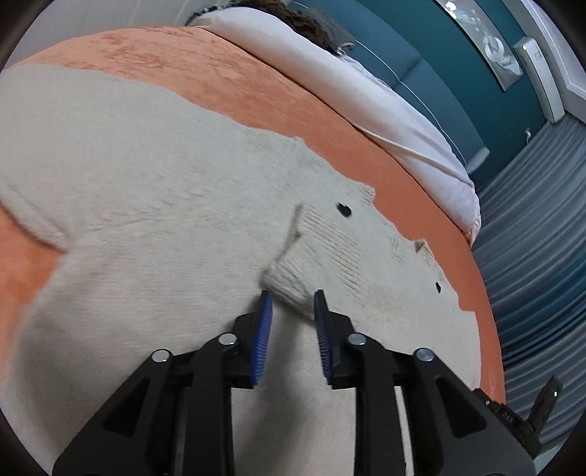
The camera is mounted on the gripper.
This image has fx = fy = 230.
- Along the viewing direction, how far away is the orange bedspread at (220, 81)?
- Its depth is about 25.4 cm.
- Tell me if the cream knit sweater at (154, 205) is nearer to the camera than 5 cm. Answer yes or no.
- no
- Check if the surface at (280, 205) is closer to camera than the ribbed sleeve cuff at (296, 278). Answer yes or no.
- no
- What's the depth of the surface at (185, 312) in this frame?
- Its depth is about 9.2 cm.
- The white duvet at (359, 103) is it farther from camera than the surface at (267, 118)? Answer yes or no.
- yes
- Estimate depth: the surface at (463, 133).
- Approximately 126.3 cm.
